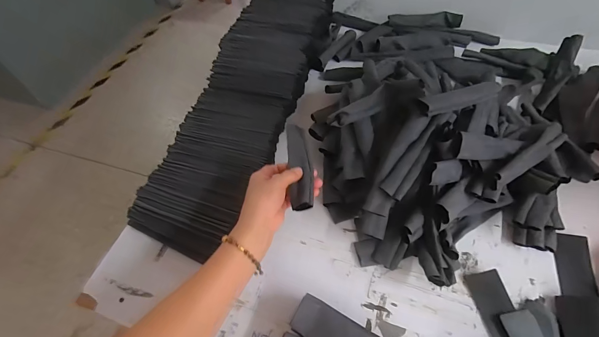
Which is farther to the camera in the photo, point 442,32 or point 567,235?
point 442,32

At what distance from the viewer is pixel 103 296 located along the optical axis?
1.585ft

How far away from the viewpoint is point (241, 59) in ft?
2.22

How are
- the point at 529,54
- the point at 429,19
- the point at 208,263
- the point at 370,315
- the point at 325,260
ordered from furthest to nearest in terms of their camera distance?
1. the point at 429,19
2. the point at 529,54
3. the point at 325,260
4. the point at 370,315
5. the point at 208,263

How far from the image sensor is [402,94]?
0.49 m

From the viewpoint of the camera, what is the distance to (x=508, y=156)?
48.9cm

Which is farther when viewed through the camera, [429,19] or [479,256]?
[429,19]

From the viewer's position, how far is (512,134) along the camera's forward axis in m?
0.54

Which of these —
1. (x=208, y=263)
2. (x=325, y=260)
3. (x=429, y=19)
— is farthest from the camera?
(x=429, y=19)

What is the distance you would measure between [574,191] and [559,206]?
4.8cm

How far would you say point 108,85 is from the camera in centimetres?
204.4

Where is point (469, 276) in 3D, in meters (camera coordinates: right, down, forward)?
(0.257, 0.164, 0.462)

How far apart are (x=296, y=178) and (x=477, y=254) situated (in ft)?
1.02

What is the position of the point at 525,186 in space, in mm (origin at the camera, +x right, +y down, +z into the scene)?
(364, 30, 491)

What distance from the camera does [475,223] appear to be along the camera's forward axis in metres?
0.51

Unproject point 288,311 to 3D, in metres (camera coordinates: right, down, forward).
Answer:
(-0.016, 0.210, 0.446)

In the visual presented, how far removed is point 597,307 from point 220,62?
0.76 meters

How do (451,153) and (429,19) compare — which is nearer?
(451,153)

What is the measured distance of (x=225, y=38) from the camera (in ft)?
2.28

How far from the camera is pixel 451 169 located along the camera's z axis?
479 mm

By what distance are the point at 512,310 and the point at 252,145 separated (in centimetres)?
48.2

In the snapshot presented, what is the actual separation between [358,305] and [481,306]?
0.18 metres

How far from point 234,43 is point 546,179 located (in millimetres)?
647
